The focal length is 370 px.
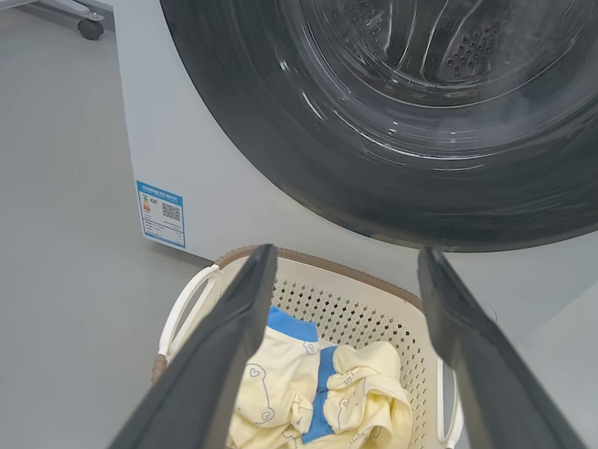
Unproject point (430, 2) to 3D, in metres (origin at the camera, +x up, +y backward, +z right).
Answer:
(0.222, -0.347, 0.131)

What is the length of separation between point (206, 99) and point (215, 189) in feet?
0.438

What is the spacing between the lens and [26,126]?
0.793 metres

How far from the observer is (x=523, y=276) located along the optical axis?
0.440 m

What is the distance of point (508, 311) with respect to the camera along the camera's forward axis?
19.10 inches

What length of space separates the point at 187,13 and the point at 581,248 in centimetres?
49.1

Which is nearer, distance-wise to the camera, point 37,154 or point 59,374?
point 59,374

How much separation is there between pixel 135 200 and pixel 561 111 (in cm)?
67.0

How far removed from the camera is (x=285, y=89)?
0.371 meters

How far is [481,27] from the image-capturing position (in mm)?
344

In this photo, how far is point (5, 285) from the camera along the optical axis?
530 mm

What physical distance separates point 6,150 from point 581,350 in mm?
1192

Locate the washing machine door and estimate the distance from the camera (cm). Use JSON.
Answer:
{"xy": [218, 91], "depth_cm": 38.1}

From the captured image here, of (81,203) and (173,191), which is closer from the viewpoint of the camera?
(173,191)

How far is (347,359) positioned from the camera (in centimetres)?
46.2

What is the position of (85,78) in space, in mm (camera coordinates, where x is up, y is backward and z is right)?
(373, -991, -544)

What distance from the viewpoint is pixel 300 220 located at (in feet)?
1.593

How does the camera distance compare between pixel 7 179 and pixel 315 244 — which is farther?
pixel 7 179
